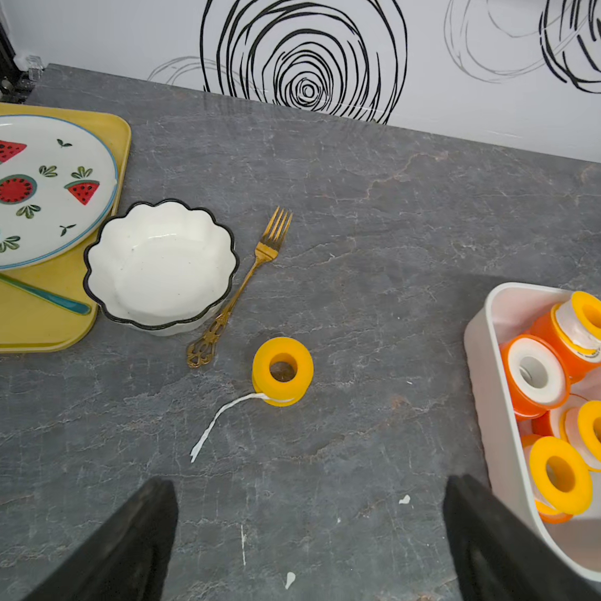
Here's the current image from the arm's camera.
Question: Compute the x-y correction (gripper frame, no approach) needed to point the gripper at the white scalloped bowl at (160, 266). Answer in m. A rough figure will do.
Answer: Left: 0.16 metres, down: 0.06 metres.

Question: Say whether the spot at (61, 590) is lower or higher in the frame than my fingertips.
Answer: Lower.

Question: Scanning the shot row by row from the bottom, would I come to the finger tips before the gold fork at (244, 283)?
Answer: Yes.

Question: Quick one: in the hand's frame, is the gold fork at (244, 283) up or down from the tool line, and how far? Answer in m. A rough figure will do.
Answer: Down: 0.08 metres.

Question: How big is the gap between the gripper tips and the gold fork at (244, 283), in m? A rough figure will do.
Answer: Approximately 0.31 metres.

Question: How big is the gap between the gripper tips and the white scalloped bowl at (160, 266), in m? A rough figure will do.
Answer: Approximately 0.33 metres.

